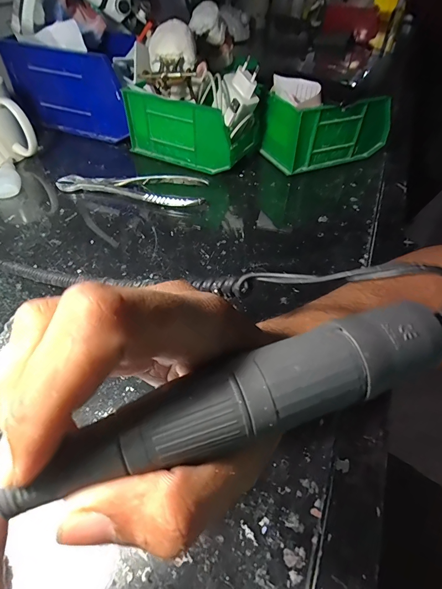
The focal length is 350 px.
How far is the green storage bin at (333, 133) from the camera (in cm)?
50.1
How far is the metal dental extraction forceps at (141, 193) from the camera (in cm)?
44.4
